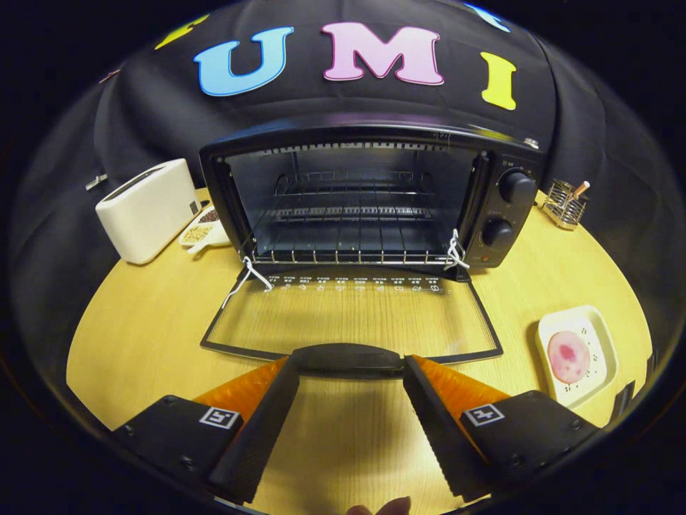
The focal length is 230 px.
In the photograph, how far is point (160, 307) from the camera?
27.0 cm

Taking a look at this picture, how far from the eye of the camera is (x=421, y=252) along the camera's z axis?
252 mm

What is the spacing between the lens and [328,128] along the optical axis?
160mm

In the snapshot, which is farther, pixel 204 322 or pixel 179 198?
pixel 179 198

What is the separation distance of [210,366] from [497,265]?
38.6 cm

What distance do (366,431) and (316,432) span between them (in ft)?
0.145

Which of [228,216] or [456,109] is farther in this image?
[456,109]

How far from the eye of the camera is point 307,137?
0.166 metres

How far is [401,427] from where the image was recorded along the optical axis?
0.147 metres

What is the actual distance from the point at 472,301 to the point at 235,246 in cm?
30.2

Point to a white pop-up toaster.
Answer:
[146, 209]

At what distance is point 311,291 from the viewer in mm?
282

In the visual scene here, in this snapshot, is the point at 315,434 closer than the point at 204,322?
Yes

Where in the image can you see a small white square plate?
(603, 343)

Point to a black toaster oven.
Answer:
(499, 207)

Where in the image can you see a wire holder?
(564, 204)

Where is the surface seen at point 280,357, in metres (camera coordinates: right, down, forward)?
(-0.065, 0.116, 0.213)

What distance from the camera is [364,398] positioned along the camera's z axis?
17.6 cm

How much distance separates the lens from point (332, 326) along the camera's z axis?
243 mm

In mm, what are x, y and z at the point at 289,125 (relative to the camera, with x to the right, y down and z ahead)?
(-50, -141, 181)

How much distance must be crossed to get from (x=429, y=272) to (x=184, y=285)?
354 mm
